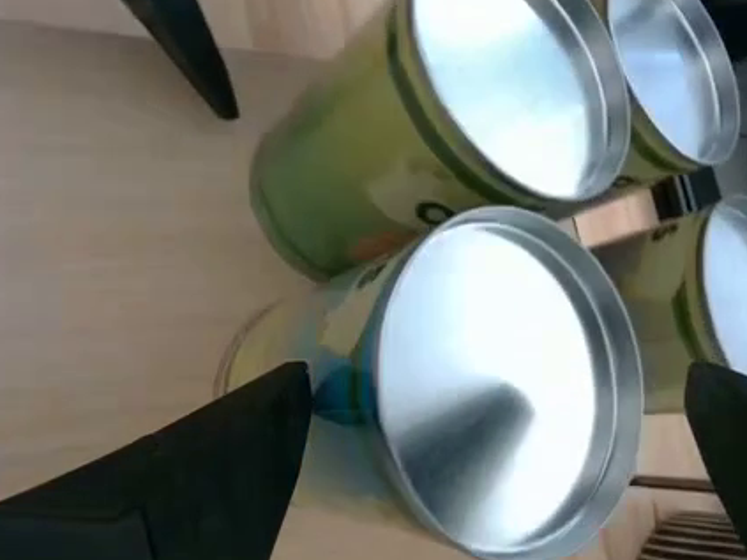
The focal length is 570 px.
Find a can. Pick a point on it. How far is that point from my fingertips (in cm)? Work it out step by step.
Where the fingertips would meet: pixel (509, 382), depth: about 10.9 cm
Can: pixel (463, 113), depth: about 11.5 cm
Ahead = object depth - fingertip depth = 11.5 - 10.9 = 0.6 cm
Right of the fingertips: about -0.9 cm
Down from the fingertips: about -5.3 cm
Total distance = sqrt(ahead^2 + right^2 + down^2) = sqrt(0.6^2 + (-0.9)^2 + (-5.3)^2) = 5.4 cm
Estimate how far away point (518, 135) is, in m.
0.125
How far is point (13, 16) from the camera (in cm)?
19.4
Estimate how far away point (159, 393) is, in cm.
15.9
